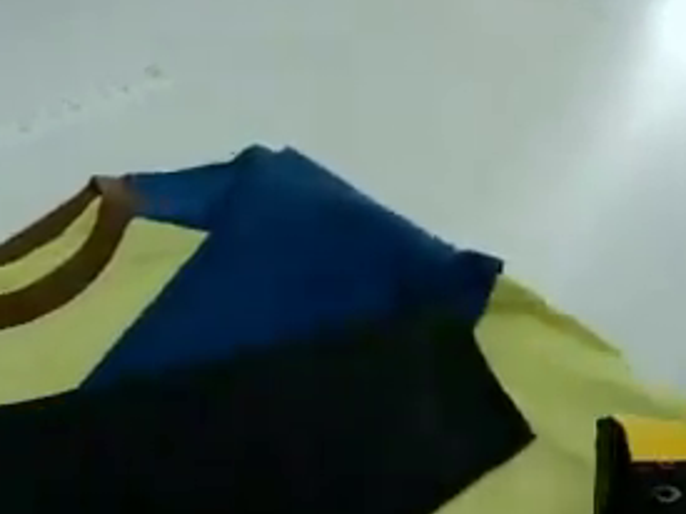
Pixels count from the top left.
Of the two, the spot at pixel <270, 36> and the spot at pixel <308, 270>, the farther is the spot at pixel <270, 36>.
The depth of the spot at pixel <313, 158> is 324mm.
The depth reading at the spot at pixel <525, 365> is 227mm.
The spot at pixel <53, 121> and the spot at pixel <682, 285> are 431mm apart.
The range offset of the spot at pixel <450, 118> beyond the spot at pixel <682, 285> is 103mm.
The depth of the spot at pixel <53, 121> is 324mm.
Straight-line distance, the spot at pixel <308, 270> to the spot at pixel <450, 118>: 198mm.
